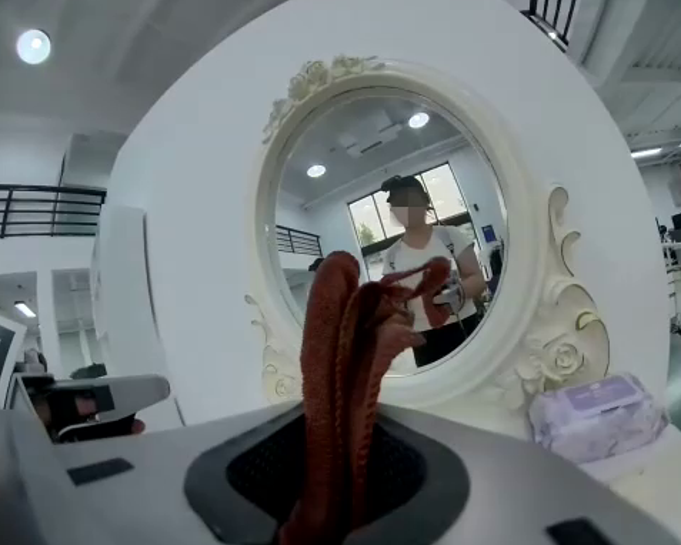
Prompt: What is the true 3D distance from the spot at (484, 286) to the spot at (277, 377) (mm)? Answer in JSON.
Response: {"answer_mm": 441}

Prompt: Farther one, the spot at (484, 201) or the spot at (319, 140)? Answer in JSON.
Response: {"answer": "spot at (319, 140)"}

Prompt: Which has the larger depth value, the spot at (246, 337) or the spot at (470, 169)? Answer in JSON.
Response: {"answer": "spot at (246, 337)"}

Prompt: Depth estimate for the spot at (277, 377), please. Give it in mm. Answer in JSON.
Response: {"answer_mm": 436}

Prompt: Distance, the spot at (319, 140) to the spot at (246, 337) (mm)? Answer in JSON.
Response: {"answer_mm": 494}

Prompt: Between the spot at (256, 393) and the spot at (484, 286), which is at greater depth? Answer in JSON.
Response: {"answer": "spot at (256, 393)"}

